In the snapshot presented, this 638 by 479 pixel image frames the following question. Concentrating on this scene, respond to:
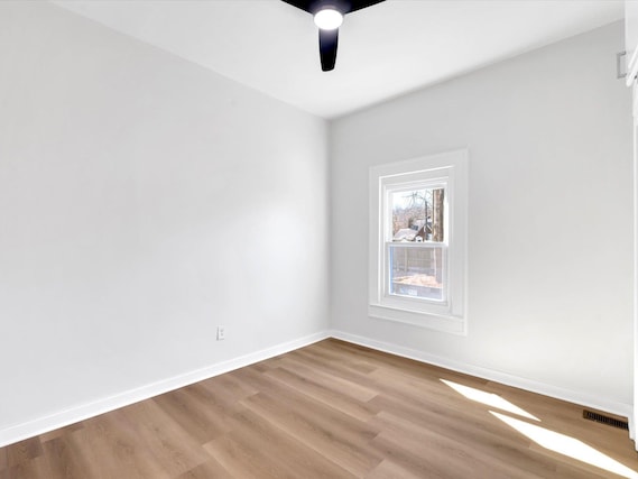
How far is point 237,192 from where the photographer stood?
119 inches

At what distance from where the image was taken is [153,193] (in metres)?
2.45

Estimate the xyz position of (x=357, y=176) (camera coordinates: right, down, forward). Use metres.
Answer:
(0.43, -0.72, 3.74)

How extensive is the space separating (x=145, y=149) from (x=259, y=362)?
2.13 metres

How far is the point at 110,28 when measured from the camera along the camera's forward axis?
2247mm

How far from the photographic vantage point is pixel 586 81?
2.33 m

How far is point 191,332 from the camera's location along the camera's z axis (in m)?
2.68

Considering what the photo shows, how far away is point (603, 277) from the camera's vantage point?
7.51 feet

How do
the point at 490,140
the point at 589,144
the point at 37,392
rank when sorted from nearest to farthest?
1. the point at 37,392
2. the point at 589,144
3. the point at 490,140

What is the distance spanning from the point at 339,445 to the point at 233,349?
1.45 meters

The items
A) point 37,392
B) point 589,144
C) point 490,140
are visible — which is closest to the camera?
point 37,392

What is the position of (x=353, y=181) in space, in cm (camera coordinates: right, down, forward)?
(40, -67, 377)

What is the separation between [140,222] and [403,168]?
2438 millimetres

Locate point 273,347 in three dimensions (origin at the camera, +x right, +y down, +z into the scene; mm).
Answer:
(-477, 1108, 3340)

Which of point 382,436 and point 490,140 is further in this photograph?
point 490,140

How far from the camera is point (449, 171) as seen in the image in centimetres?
305

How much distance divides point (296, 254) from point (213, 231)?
1053 mm

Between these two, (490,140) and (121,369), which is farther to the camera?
(490,140)

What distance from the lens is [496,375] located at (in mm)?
2734

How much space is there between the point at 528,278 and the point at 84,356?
3.27 meters

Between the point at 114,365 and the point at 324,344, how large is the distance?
208 centimetres

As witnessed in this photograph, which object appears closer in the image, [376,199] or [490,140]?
[490,140]

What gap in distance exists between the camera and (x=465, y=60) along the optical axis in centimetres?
267
